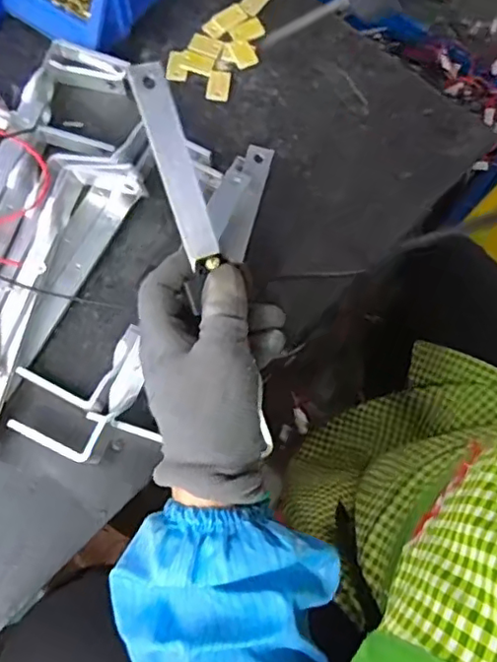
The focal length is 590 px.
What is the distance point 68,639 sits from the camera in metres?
1.20

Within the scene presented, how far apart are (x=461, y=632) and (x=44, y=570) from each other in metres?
0.29

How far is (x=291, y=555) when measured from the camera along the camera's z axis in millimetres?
299

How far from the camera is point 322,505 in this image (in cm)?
62.6

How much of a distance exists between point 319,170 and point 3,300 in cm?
28.7

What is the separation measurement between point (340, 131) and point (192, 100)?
0.440 feet

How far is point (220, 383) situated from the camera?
30.7 cm

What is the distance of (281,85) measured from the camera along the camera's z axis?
54.9cm

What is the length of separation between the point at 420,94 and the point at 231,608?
464 mm

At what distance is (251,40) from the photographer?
566 millimetres

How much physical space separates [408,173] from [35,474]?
39.9 centimetres

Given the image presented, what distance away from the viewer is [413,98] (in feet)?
1.79

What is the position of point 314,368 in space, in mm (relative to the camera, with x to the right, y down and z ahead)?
(118, 75, 1066)

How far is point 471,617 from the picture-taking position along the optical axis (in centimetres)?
23.2

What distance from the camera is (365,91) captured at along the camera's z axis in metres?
0.55

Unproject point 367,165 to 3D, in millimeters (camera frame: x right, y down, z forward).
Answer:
(104, -143, 531)

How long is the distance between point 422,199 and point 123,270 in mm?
260

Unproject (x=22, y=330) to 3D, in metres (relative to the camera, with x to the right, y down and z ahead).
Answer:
(-0.177, 0.002, 0.457)
